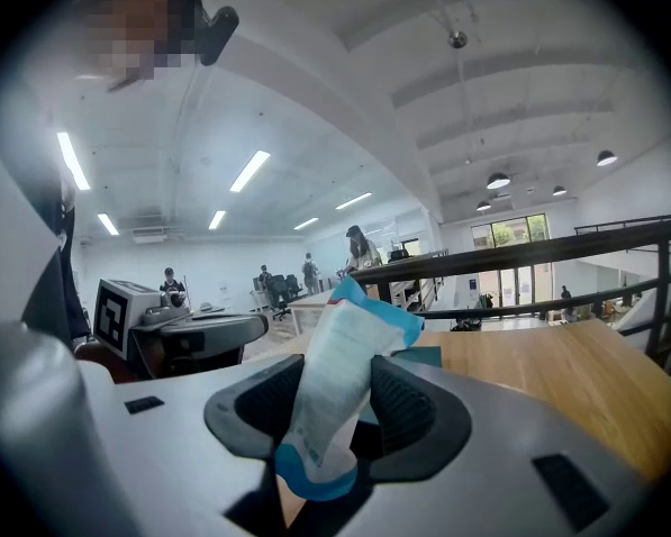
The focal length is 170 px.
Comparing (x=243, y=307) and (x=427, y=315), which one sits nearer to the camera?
(x=427, y=315)

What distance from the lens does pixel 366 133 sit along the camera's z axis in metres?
1.438

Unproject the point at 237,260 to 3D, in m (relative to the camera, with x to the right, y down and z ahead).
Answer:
(-3.826, -0.348, 6.146)

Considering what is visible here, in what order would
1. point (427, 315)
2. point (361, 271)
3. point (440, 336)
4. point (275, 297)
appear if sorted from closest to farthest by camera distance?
point (440, 336) → point (427, 315) → point (361, 271) → point (275, 297)

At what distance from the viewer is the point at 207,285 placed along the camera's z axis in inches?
203.05

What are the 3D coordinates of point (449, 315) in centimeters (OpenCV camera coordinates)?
(48.1, 19.6, 62.2)

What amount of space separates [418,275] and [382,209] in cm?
577.9

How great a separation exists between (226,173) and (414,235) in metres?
7.030

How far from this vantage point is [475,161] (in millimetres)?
3750

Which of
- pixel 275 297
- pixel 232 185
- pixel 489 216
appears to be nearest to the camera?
pixel 232 185

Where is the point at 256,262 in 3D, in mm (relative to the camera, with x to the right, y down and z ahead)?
(-3254, -269, 6682)

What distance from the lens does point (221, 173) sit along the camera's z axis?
3397 mm

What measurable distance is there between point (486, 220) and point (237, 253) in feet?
33.115

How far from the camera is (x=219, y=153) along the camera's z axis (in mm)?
2740

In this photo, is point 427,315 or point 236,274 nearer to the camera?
point 427,315

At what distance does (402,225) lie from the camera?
7010 mm

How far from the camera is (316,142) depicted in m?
3.233

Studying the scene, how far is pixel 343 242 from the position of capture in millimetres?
6916

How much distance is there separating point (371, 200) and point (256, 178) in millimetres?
3976

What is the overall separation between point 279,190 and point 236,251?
3.029m

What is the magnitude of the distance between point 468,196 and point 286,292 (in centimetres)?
785.1

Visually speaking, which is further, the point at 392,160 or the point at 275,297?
the point at 275,297

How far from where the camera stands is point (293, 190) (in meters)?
5.146
